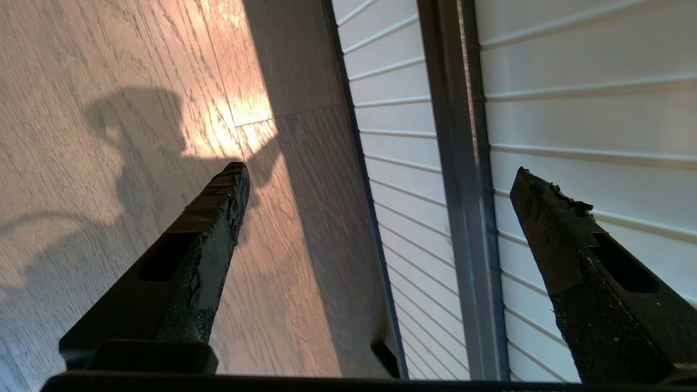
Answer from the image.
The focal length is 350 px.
### Checking: how far is pixel (643,317) from the handle at (462,191) (cm)? Digits only.
10.2

### So is the handle at (462,191) further from the camera than 9.6 centimeters, would you say? (yes/no)
Yes

### Depth-wise, which is further back, pixel (598,110) or pixel (164,121)?
pixel (164,121)

### What is the direct line distance between pixel (164,121) and pixel (5,310) (cm)? Digits only.
23.1

### How far back from the lens is pixel (49,63) (cm)? Digits only.
30.3

### Which has the larger depth value, pixel (685,239) or pixel (643,317)?
pixel (685,239)

### Depth comparison between pixel (625,37) and pixel (5,310): which is farther?
pixel (5,310)

